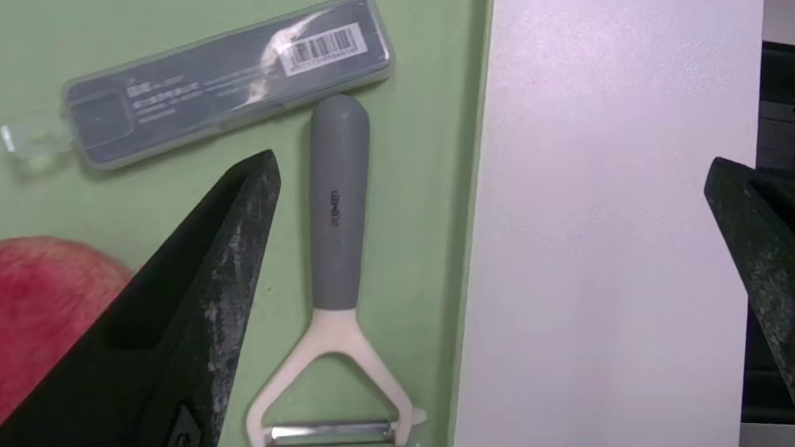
<question>Width across the slim grey translucent case at (169, 99), please. Use metres.</question>
<answer>0.036 m</answer>
<question>Actual length of the slim grey translucent case at (169, 99), please. Use metres.</question>
<answer>0.126 m</answer>
<question>How distant is the white Y-peeler at (340, 121) from the slim grey translucent case at (169, 99)? Use metres.</question>
<answer>0.066 m</answer>
